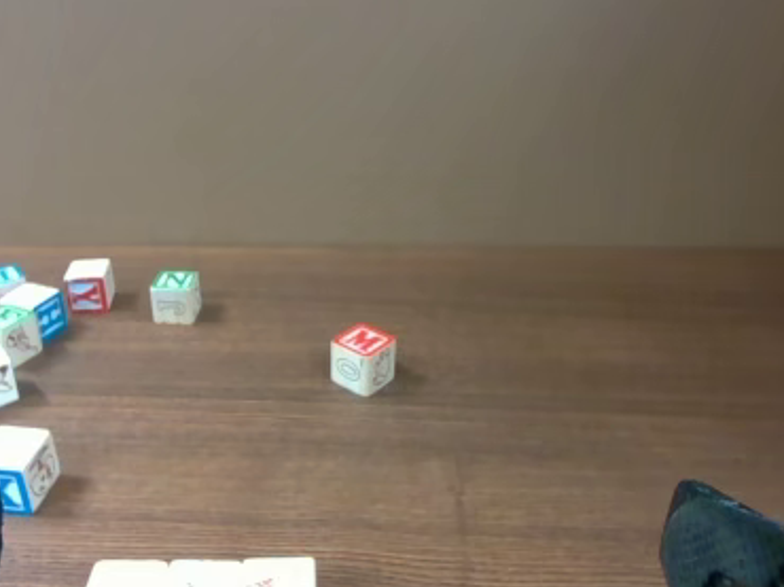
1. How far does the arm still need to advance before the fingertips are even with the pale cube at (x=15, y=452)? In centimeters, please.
It's 19.5 cm.
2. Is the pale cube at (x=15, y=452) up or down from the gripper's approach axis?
Go down.
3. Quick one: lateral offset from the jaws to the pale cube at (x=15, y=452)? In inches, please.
Estimate: 6.2 in left.
